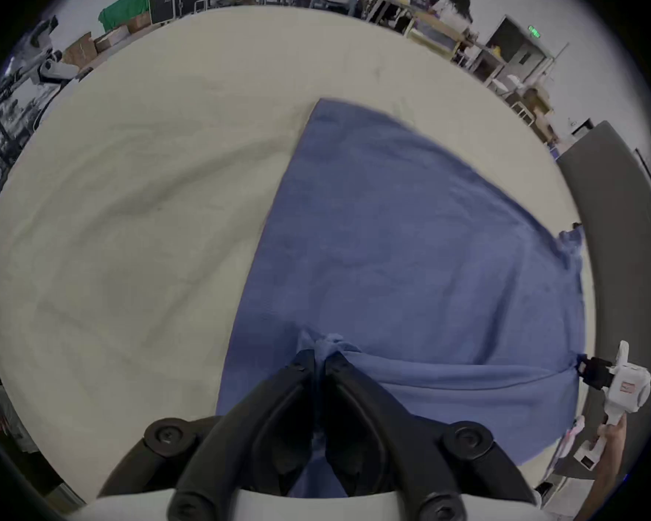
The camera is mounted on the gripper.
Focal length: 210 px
Query: Depth of point <258, 139> minus depth of point <180, 253> (cm)?
Result: Roughly 3.7 centimeters
Query: Quick one: depth of point <191, 246> (cm)?
Result: Roughly 11.2 centimeters
Query: Please determine how far apart point <217, 99> and point <191, 246> are. In cm, please.
Result: Roughly 16.7 centimeters
Query: Point <217, 99> — depth (cm)?
Result: Roughly 15.4 centimeters
